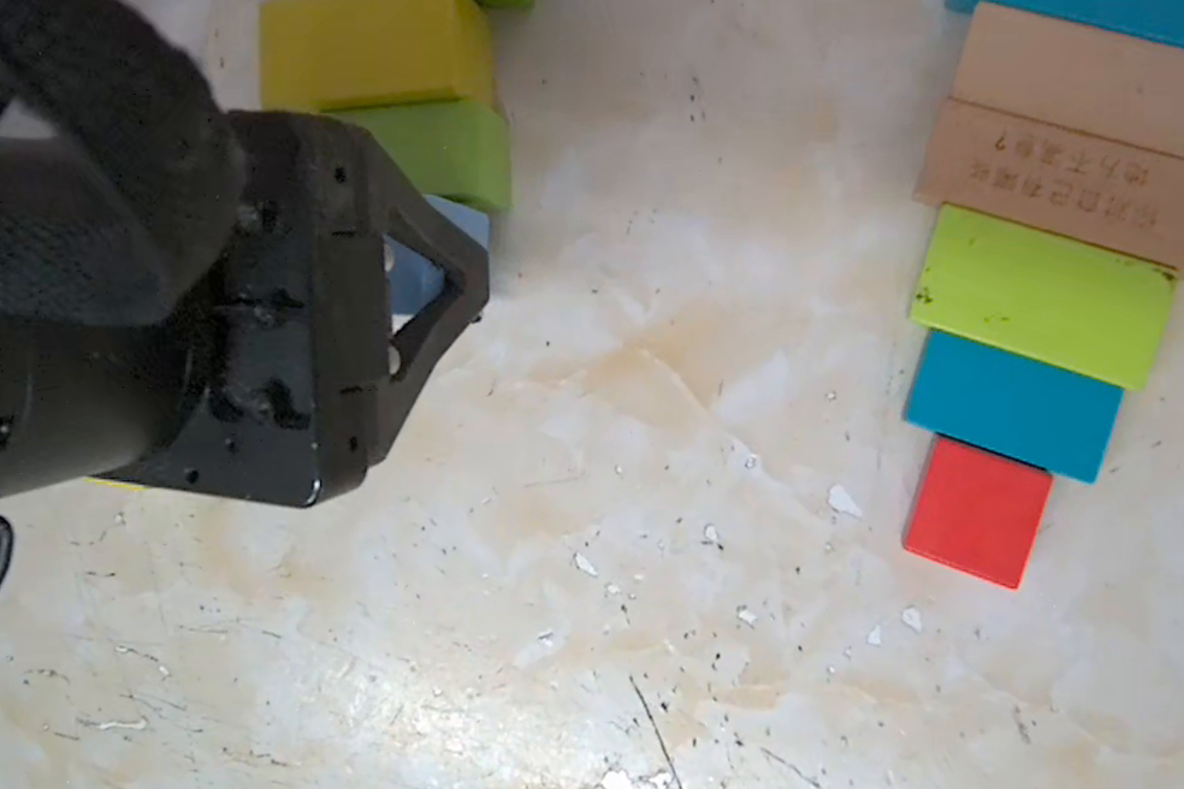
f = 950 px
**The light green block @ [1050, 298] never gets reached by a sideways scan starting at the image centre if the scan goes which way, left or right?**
Left.

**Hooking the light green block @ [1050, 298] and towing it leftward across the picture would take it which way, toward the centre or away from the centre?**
Toward the centre.

